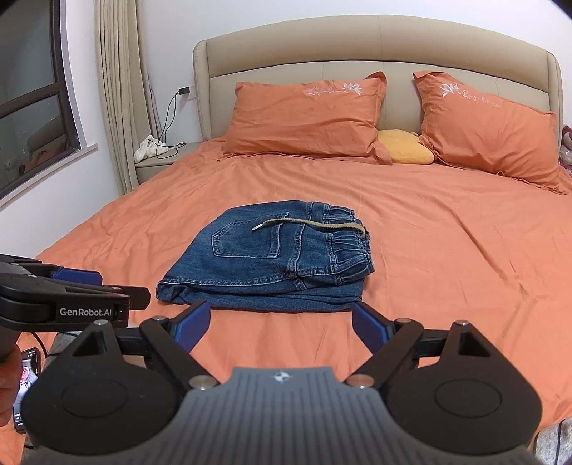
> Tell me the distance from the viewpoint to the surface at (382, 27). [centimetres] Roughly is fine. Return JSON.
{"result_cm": 82}
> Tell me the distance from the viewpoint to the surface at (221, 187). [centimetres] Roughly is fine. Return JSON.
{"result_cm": 84}
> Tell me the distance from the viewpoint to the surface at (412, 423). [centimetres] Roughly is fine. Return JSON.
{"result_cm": 4}
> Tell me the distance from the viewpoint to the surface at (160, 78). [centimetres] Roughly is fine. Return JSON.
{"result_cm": 140}
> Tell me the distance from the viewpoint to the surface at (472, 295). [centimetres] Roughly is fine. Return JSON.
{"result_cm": 37}
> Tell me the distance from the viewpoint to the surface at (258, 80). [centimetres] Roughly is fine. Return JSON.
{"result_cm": 116}
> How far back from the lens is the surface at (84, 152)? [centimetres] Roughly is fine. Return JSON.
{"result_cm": 123}
